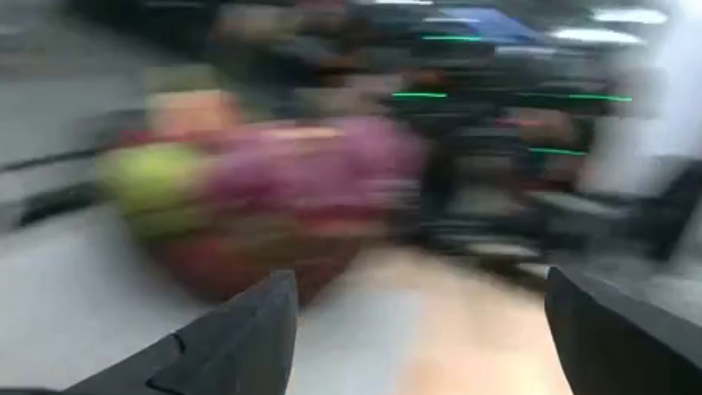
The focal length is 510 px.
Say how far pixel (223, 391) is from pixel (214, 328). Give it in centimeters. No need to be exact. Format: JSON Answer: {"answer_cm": 1}
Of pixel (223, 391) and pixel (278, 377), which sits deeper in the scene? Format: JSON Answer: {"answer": "pixel (278, 377)"}
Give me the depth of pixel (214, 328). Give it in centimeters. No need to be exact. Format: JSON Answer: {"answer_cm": 8}
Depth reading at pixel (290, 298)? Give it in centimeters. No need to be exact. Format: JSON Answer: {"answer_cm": 10}
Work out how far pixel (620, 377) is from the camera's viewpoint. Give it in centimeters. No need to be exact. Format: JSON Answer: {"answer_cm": 8}
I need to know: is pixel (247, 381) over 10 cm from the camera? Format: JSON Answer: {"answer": false}
